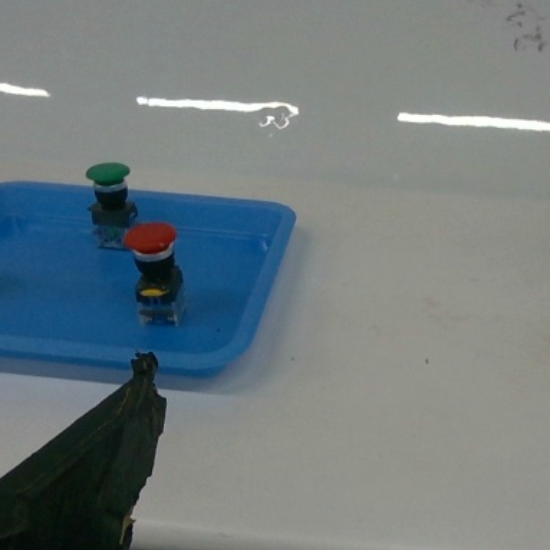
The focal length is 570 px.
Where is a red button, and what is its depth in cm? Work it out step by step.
Position in the image: (150, 237)
Edges: (125, 238), (175, 238)
Apparent span = 175 - 125 = 50 px
Actual span ≈ 3.7 cm
Depth = focal length * actual span / apparent span = 570 * 3.7 / 50 = 42.2 cm
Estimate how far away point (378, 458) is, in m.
0.36
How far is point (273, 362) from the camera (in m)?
0.43
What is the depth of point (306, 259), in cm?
56.8
